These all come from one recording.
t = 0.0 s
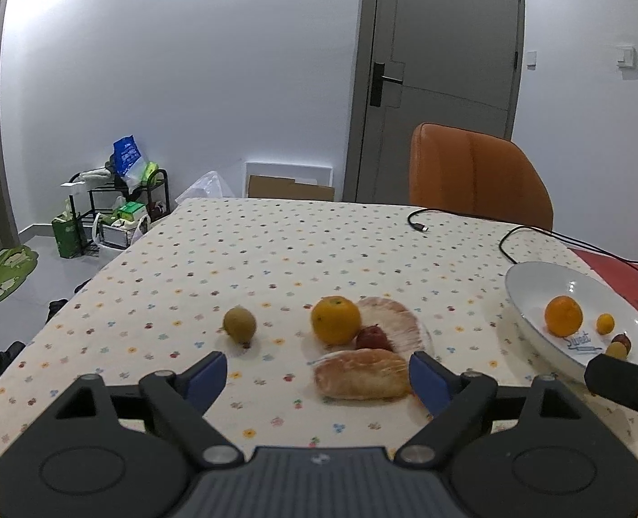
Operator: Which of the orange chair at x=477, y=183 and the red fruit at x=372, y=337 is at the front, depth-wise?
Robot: The red fruit is closer.
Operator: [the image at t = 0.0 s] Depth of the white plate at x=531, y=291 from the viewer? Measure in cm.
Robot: Close to 32 cm.
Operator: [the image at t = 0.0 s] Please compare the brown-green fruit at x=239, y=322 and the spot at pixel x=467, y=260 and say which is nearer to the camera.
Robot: Pretty sure it's the brown-green fruit at x=239, y=322.
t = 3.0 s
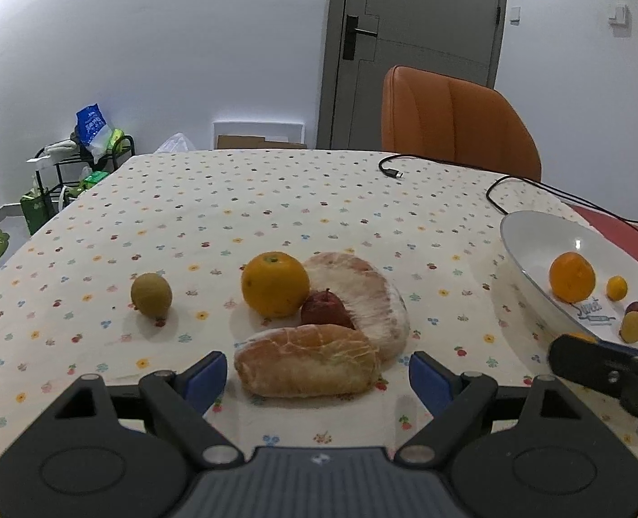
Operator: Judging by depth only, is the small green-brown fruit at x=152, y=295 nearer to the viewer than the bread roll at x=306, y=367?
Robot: no
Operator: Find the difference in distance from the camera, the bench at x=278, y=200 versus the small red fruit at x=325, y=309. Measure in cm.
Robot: I'd say 15 cm.
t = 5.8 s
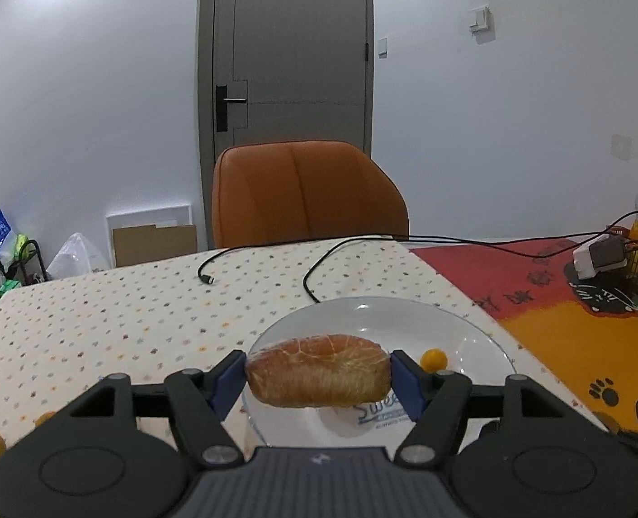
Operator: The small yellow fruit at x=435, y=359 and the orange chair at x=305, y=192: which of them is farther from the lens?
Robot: The more distant is the orange chair.
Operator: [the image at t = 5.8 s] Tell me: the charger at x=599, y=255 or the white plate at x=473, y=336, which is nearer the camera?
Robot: It's the white plate.
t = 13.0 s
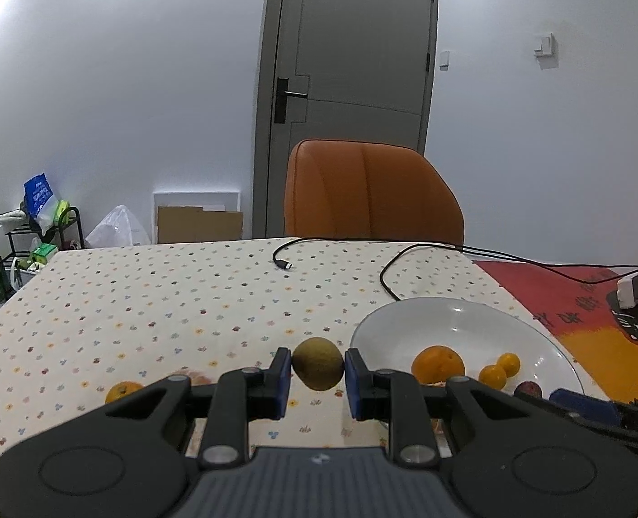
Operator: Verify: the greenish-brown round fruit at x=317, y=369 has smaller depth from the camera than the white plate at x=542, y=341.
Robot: yes
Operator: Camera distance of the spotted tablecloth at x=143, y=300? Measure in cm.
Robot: 34 cm or so.
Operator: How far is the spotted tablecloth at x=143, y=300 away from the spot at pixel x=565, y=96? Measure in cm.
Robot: roughly 117 cm
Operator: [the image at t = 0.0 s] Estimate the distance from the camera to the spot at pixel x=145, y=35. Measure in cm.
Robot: About 137 cm.
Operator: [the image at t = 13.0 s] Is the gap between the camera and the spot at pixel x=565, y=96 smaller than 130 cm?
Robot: yes
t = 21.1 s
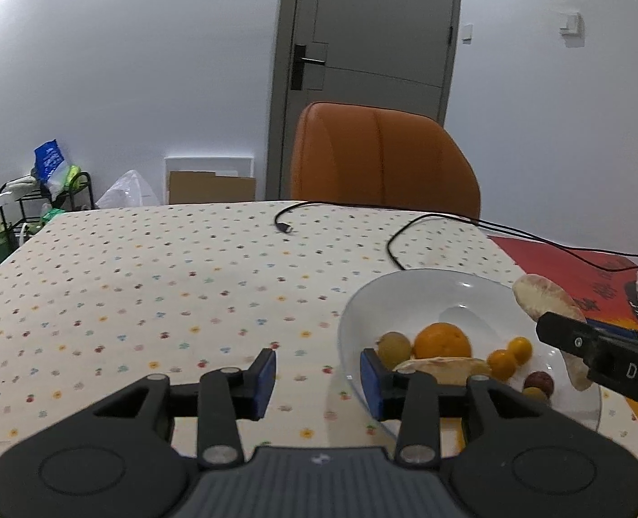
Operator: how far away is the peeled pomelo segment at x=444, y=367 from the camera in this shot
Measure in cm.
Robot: The camera is 19 cm from the peeled pomelo segment at x=444, y=367.
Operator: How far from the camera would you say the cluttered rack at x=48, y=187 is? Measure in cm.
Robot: Maybe 128 cm.
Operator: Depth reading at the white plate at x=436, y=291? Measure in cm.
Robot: It's about 28 cm away.
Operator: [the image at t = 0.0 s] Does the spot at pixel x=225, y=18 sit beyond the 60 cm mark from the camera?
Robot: yes
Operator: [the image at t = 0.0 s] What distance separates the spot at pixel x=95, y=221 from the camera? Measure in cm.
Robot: Approximately 145 cm.
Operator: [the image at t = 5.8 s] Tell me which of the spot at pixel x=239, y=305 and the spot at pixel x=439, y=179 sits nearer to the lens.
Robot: The closer one is the spot at pixel x=239, y=305.
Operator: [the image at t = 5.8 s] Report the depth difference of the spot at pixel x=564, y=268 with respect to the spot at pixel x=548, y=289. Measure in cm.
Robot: Estimated 7 cm.
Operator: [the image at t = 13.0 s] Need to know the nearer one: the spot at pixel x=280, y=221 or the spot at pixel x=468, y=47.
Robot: The spot at pixel x=468, y=47.
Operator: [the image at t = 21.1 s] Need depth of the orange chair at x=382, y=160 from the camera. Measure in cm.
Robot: That's 68 cm.
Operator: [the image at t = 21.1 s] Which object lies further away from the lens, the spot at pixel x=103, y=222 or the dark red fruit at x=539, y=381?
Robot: The spot at pixel x=103, y=222 is further.
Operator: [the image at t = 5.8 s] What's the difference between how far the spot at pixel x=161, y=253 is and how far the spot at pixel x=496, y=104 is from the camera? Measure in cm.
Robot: The spot at pixel x=161, y=253 is farther by 69 cm.
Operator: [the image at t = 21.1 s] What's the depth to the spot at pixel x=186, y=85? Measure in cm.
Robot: Somewhere near 138 cm.
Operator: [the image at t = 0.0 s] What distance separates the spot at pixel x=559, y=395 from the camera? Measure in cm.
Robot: Around 7 cm.
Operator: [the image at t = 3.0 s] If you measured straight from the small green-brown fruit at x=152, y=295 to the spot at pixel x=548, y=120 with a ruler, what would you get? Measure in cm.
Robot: They're about 148 cm apart.
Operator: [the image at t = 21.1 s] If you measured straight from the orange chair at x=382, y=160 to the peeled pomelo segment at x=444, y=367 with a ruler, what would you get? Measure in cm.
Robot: approx 57 cm
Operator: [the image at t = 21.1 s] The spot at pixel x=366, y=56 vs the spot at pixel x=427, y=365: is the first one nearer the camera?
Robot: no
